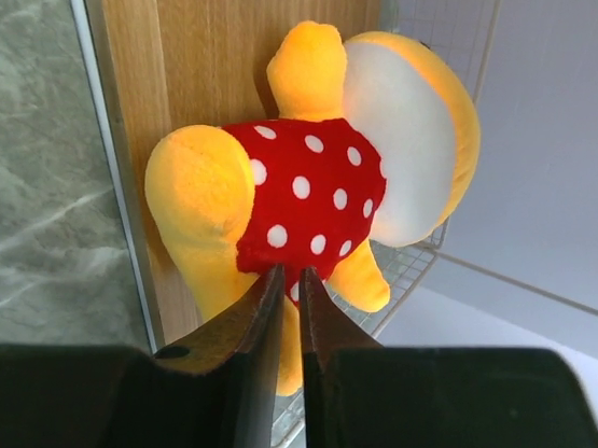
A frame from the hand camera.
Can you tell how far the point at column 23, row 176 is from the camera in cm? Round it. Answer in JSON. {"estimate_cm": 14}
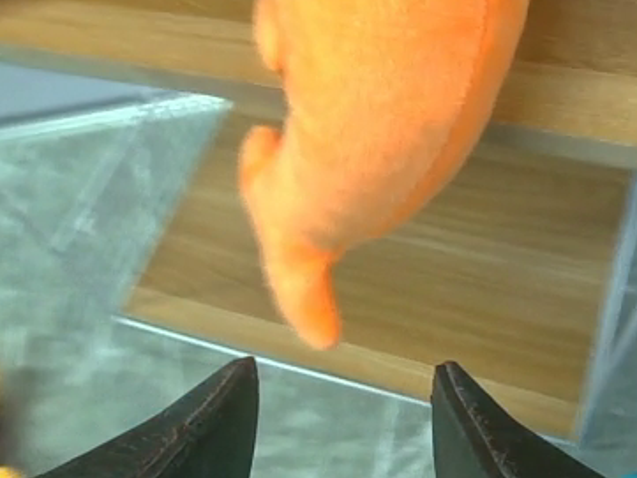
Can you tell how far the point at column 193, row 46 is from the camera in cm? Round it. Answer in JSON. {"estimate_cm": 21}
